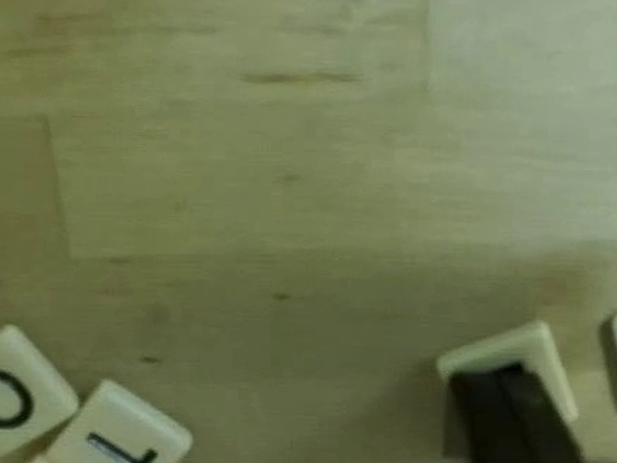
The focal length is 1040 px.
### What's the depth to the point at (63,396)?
Approximately 171 mm.

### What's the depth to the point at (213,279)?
Approximately 166 mm.

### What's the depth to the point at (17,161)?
Approximately 159 mm.

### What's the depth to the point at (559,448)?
Approximately 139 mm.

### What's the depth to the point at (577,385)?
Approximately 173 mm.

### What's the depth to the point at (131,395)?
Approximately 174 mm.

